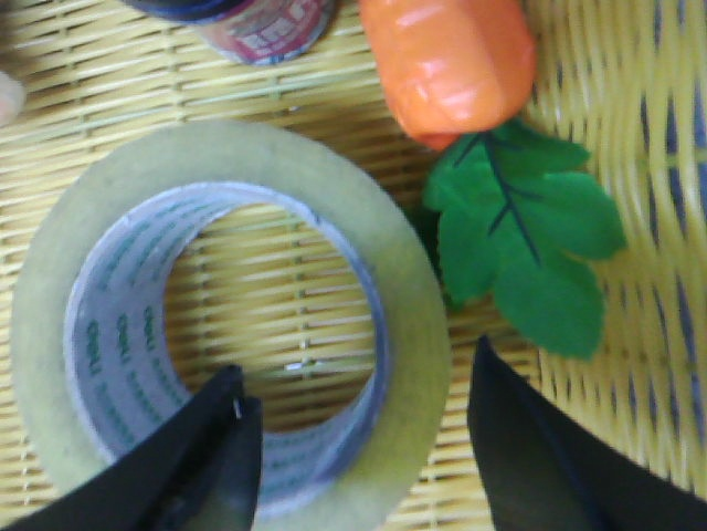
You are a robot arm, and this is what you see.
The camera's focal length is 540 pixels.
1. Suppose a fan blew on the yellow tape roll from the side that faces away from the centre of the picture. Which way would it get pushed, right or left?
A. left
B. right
B
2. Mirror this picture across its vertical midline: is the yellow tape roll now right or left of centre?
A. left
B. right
B
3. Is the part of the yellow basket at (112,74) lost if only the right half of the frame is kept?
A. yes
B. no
A
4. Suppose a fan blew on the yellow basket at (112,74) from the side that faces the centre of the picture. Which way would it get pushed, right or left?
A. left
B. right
A
